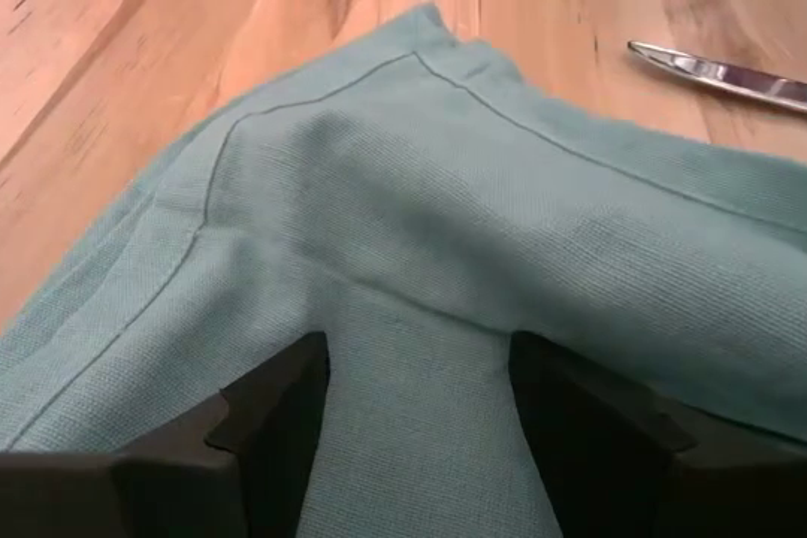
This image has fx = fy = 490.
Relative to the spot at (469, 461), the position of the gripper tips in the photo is higher.
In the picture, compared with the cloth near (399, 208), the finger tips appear lower.
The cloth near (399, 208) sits 0.035 meters from the gripper's fingertips.
